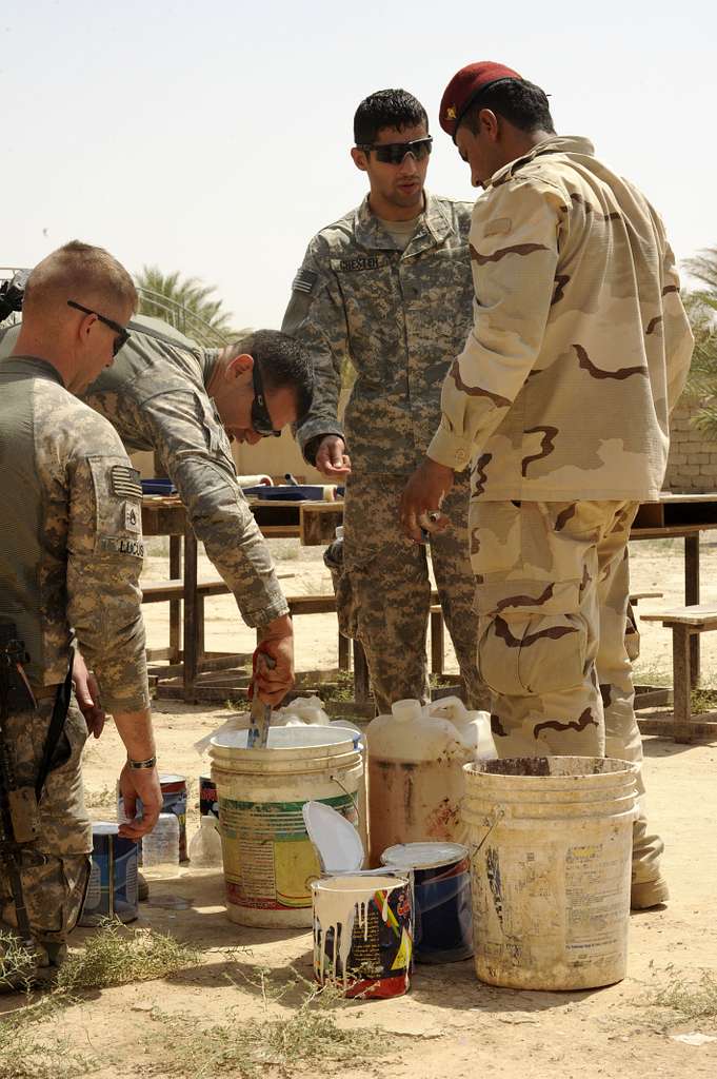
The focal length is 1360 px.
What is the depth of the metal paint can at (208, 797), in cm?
460.2
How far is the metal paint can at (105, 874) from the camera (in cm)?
389.6
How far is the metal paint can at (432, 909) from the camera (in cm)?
353.1
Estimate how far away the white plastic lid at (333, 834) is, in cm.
355.5
